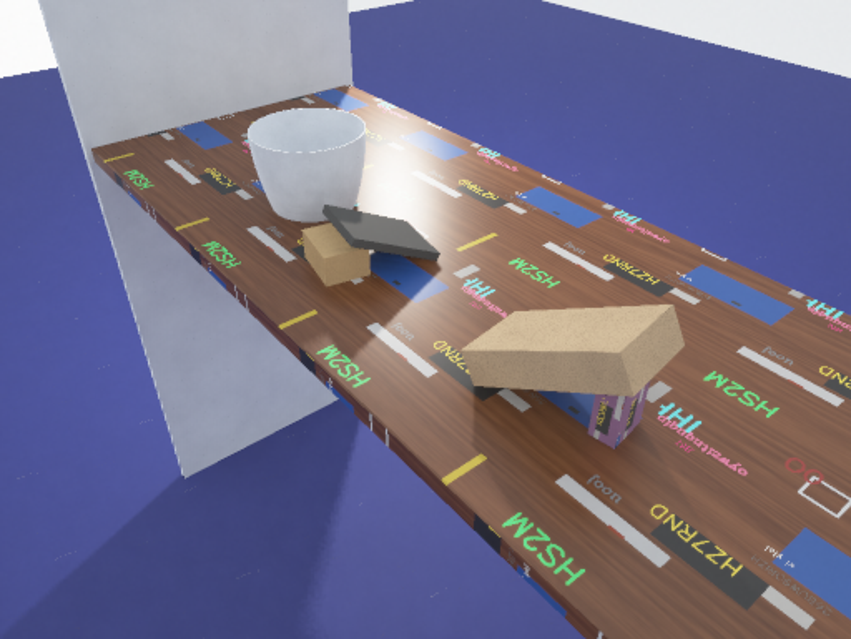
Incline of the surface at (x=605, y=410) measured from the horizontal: 90°
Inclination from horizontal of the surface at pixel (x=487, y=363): 90°
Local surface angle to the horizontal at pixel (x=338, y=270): 90°
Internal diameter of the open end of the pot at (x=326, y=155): 17.6 cm
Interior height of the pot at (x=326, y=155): 12.1 cm
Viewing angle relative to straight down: 53°
